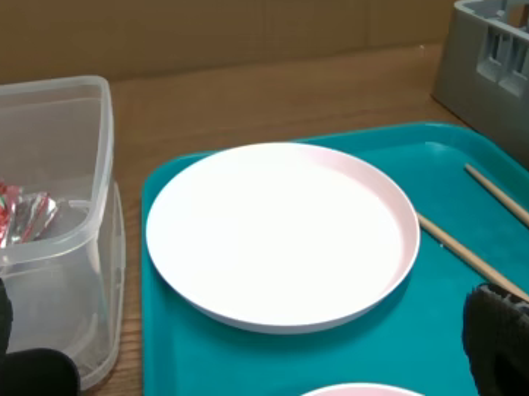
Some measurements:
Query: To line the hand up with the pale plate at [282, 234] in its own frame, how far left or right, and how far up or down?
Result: You'd move 0.031 m to the right and 0.141 m down.
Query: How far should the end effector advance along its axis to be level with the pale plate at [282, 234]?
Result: Still 0.203 m.
